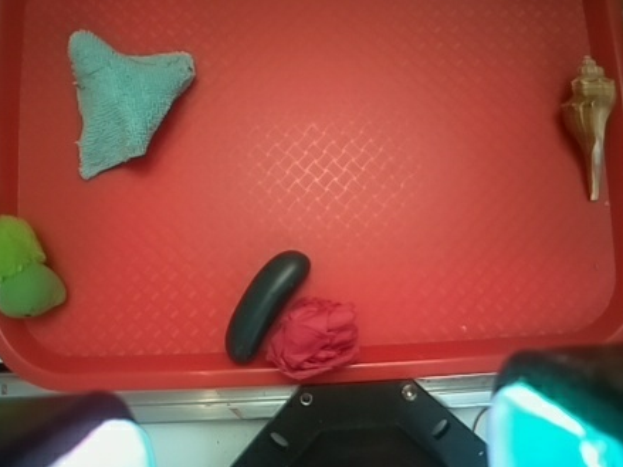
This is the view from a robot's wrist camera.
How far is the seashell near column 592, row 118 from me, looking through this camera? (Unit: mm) Maybe 279 millimeters.
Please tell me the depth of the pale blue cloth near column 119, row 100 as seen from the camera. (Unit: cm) About 29.5 centimeters.
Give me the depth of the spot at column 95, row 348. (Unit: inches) The spot at column 95, row 348 sits about 11.7 inches away.
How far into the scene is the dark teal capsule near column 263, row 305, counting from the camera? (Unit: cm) 27.3 centimeters from the camera.
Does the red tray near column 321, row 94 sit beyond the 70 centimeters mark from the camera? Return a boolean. False
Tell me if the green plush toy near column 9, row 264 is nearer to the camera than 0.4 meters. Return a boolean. True
